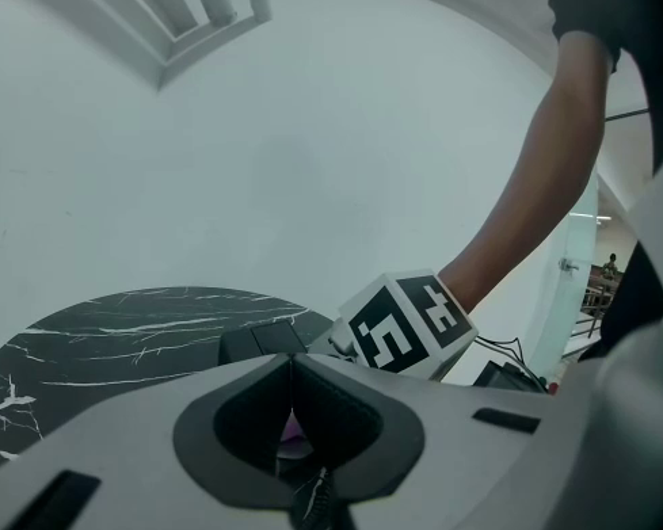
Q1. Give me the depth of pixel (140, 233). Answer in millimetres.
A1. I'd estimate 674 millimetres.

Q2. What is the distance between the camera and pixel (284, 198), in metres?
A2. It's about 0.778 metres away.

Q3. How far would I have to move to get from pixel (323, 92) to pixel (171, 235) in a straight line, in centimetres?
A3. Approximately 90.8 centimetres.

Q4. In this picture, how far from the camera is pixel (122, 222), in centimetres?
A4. It's about 58.4 centimetres away.

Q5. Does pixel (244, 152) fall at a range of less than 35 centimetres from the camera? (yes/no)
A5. No

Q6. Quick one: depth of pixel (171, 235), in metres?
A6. I'd say 0.713 metres.

